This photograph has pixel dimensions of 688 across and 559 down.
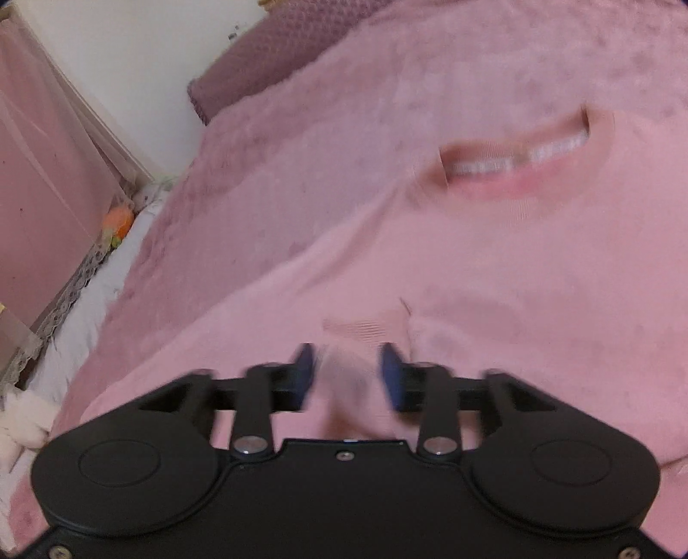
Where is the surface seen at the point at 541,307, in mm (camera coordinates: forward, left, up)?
(156, -111, -17)

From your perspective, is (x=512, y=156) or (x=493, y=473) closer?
(x=493, y=473)

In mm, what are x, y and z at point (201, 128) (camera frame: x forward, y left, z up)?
(1526, 812, 832)

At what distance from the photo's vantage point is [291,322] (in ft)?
0.88

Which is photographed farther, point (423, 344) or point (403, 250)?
point (403, 250)

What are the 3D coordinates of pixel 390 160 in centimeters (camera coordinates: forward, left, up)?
(37.3, -5.5, 14.4)

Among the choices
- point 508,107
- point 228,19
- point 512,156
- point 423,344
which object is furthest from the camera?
point 228,19

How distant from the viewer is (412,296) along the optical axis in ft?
0.70

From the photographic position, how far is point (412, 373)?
0.322 feet

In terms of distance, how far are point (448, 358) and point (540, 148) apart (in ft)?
0.66

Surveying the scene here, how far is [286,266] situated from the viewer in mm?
328

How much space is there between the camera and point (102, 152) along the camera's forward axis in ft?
3.44

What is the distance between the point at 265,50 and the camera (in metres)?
1.19

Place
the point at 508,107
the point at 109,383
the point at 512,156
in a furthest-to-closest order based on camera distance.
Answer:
1. the point at 109,383
2. the point at 508,107
3. the point at 512,156

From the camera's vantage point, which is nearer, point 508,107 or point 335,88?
point 508,107

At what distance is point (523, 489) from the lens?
0.04 meters

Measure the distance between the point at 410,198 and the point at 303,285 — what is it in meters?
0.13

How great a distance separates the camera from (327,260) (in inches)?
11.59

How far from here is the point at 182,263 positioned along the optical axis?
25.41 inches

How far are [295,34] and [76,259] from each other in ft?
4.32

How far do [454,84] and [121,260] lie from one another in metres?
1.22

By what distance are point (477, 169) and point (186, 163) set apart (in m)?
1.54

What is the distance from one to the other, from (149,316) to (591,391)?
2.229 feet
